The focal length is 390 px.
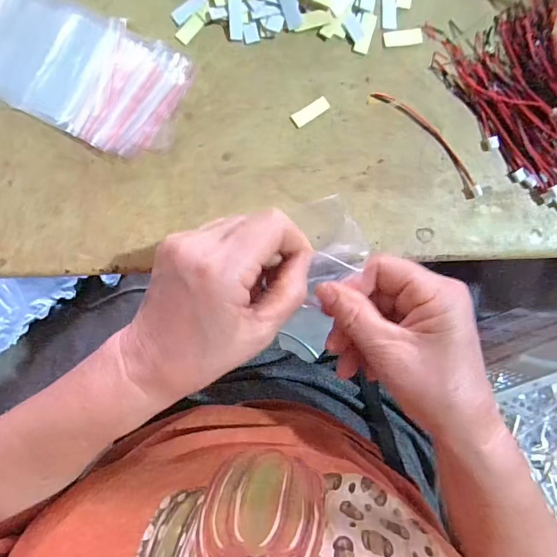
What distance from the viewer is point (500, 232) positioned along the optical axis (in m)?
0.29

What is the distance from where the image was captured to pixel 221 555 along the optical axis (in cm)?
21.3

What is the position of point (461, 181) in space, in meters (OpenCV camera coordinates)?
(0.133, -0.070, 0.285)

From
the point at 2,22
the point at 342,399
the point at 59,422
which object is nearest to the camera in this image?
the point at 59,422

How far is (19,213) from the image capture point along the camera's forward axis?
27.2 centimetres

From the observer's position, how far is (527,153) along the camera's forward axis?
0.932ft

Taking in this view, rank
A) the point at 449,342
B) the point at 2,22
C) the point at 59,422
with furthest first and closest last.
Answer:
the point at 2,22 → the point at 59,422 → the point at 449,342

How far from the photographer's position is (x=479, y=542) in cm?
24.9

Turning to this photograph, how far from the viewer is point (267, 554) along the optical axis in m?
0.22

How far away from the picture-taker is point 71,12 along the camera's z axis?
275mm

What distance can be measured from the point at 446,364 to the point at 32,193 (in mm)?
288

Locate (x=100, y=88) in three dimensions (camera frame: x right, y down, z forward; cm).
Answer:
(-12.3, -13.1, 27.1)

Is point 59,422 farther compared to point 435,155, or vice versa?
point 435,155

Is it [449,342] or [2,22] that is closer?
[449,342]

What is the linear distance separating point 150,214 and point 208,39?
132mm

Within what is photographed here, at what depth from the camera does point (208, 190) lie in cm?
28.2

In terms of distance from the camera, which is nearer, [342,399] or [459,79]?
[459,79]

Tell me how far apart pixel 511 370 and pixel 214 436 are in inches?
22.61

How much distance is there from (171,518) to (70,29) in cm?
32.2

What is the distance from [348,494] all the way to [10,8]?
405 mm

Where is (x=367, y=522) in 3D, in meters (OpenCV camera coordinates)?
(0.057, 0.157, 0.253)

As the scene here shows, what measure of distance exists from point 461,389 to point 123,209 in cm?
23.9

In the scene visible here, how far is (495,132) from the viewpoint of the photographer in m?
0.28
